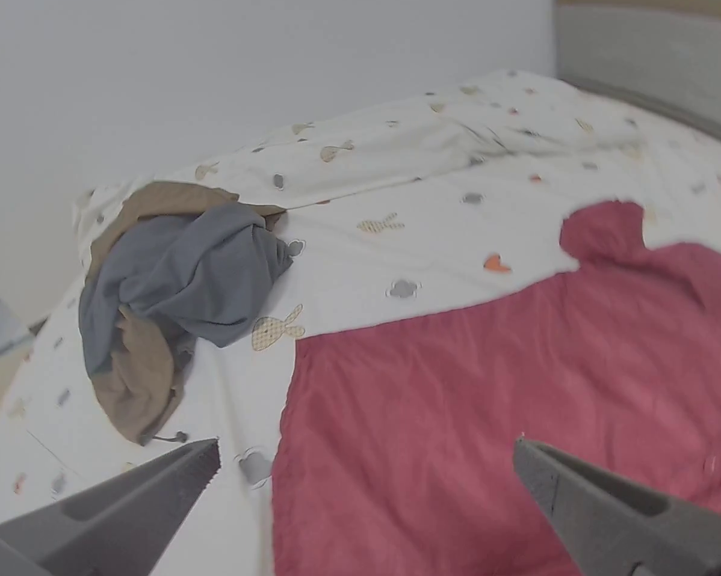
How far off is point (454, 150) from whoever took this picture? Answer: Approximately 62 centimeters.
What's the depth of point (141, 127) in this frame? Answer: About 88 centimeters from the camera.
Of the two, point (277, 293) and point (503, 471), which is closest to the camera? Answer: Point (503, 471), by the look of it.
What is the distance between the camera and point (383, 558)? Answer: Looks like 19 centimeters.
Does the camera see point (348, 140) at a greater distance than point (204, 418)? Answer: yep
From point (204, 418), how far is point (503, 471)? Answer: I get 31 centimeters.
